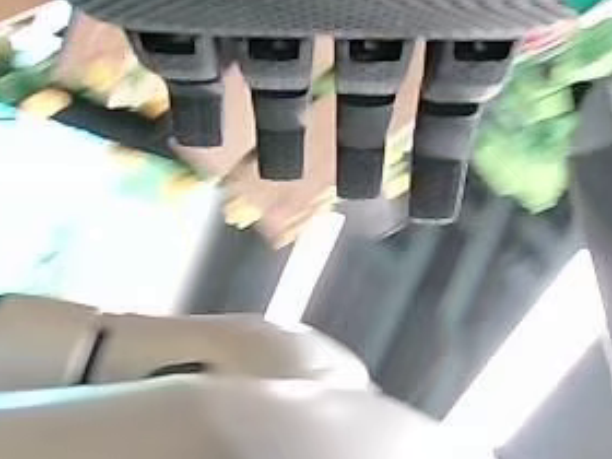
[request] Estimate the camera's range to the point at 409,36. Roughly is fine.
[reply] ~9 centimeters
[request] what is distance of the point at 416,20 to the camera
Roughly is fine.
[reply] ~8 centimeters
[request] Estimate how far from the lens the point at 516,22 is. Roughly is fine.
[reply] ~8 centimeters
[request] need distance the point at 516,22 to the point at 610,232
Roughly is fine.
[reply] ~3 centimeters
